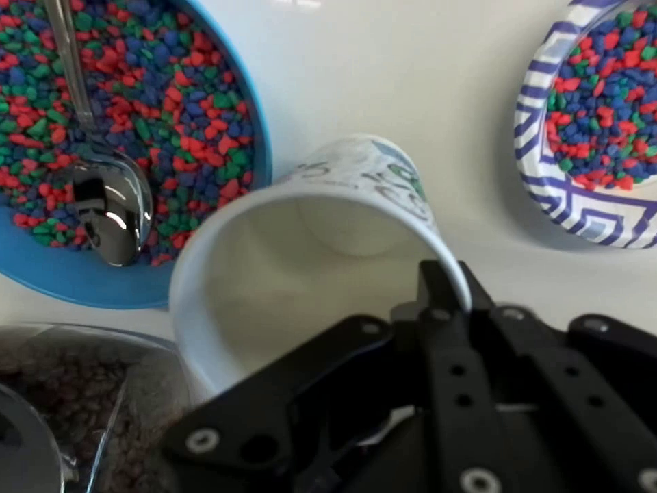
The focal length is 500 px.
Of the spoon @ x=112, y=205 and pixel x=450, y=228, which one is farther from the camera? pixel x=450, y=228
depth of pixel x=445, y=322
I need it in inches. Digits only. 4.9
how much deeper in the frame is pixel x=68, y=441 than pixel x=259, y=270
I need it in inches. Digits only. 2.6
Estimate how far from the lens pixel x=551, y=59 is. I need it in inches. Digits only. 9.2
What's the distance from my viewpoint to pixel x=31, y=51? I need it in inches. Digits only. 9.7
